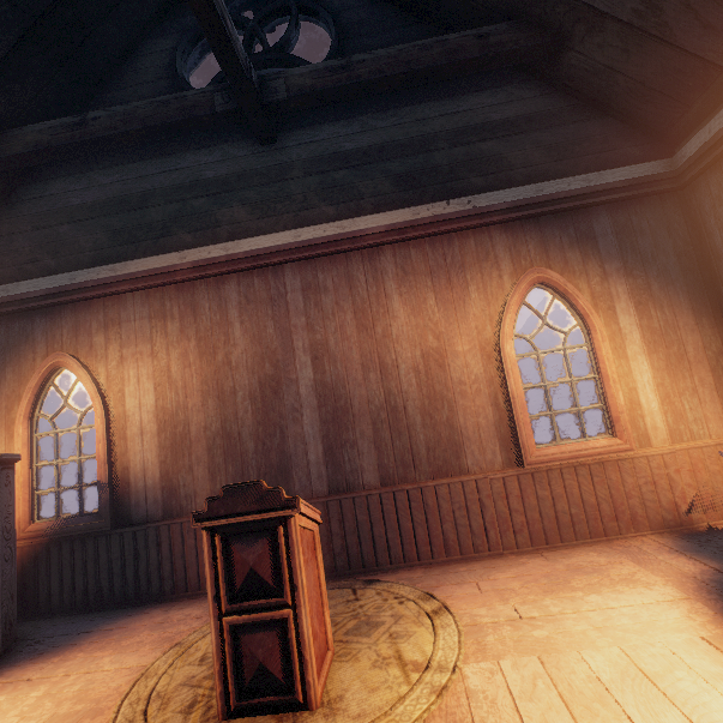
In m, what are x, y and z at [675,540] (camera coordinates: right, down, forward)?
(3.12, 1.78, 3.73)

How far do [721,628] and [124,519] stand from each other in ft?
18.2

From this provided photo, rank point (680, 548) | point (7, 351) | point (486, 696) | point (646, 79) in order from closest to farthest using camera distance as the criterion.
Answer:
point (486, 696) → point (680, 548) → point (646, 79) → point (7, 351)

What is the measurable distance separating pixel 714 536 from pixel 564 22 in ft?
18.5

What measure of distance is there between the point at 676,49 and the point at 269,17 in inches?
202

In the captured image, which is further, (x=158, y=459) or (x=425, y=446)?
(x=158, y=459)

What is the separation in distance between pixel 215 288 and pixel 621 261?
4961 millimetres

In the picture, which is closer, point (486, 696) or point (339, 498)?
point (486, 696)

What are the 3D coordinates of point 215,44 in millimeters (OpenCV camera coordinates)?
(-1445, -3130, 3876)

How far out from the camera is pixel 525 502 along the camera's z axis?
13.6 ft

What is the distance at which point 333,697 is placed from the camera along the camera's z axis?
227 centimetres

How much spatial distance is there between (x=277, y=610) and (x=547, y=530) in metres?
3.09

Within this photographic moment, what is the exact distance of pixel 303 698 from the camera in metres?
2.21

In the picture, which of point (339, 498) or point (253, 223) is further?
point (253, 223)

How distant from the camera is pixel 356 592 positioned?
12.1 feet

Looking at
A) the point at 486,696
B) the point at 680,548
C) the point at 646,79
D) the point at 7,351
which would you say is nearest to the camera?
the point at 486,696

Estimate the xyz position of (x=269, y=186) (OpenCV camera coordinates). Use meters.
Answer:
(-1.22, -2.32, 5.15)

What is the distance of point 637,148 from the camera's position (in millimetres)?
4722

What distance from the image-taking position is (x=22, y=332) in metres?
5.13

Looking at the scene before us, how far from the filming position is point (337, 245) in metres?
4.81

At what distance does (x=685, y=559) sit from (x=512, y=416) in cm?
189

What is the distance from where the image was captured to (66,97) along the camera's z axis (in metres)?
5.38

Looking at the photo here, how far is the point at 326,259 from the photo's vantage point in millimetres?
4861
